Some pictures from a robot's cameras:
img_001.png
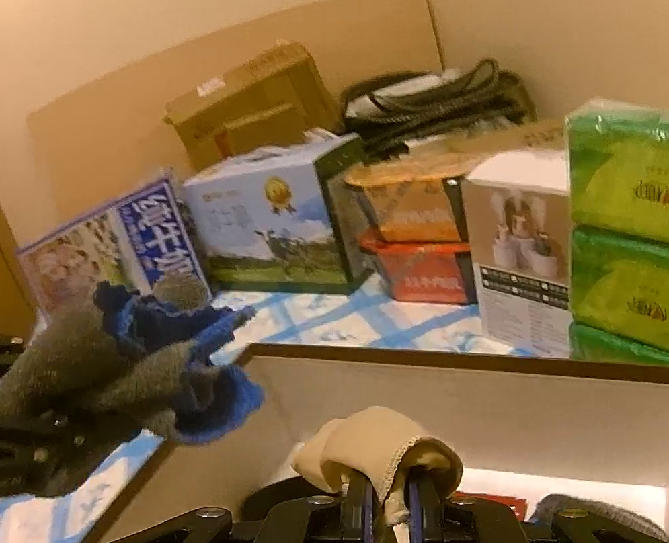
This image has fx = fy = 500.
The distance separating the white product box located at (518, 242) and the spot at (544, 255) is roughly 2.9 cm.
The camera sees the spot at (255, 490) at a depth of 40.0 cm.
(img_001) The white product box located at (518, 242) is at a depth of 43.8 cm.
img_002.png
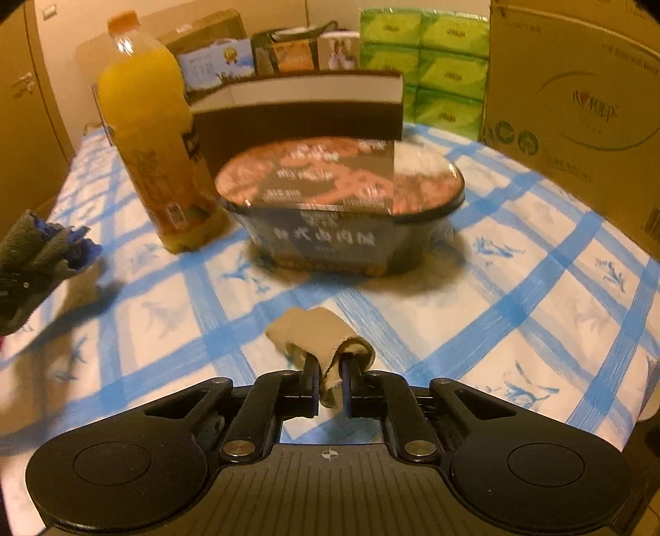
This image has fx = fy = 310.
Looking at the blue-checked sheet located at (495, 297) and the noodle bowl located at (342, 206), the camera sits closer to the noodle bowl.
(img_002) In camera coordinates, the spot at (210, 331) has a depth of 24.2 cm.
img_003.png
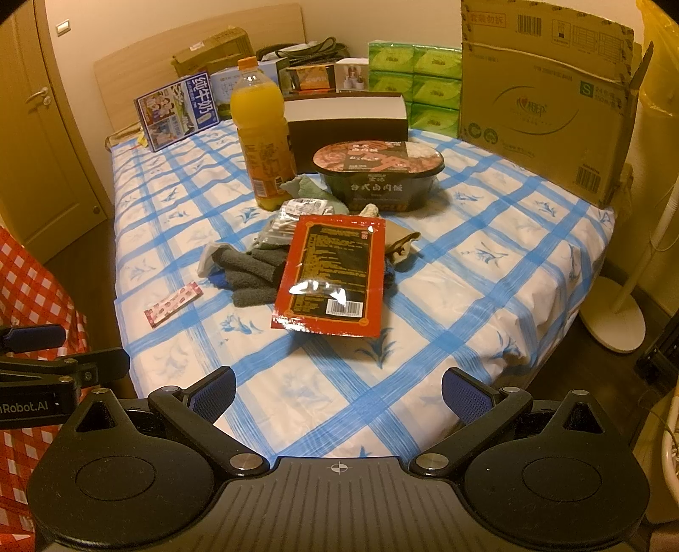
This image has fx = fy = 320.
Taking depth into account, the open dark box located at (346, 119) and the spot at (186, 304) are 42.1 cm apart.
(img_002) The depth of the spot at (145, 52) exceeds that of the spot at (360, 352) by 5.2 cm.
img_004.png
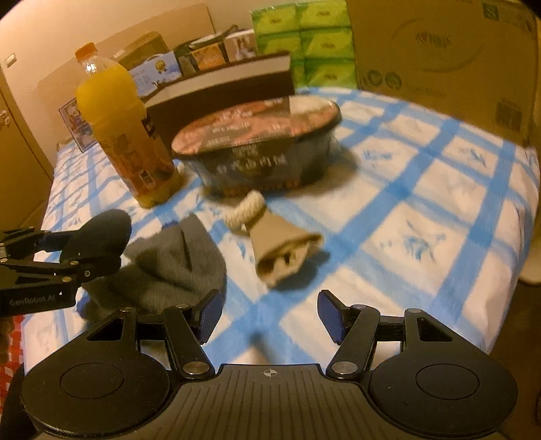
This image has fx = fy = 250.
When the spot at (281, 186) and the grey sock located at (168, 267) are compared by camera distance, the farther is the spot at (281, 186).
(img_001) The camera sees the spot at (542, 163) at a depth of 44.1 cm.
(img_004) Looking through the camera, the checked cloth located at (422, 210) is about 23.9 cm away.
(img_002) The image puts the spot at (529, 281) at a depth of 25.0 cm.
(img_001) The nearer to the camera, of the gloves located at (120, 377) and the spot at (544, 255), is the gloves located at (120, 377).
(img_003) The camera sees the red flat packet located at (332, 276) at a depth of 34.2 cm.
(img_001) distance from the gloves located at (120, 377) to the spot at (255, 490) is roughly 22.9 cm
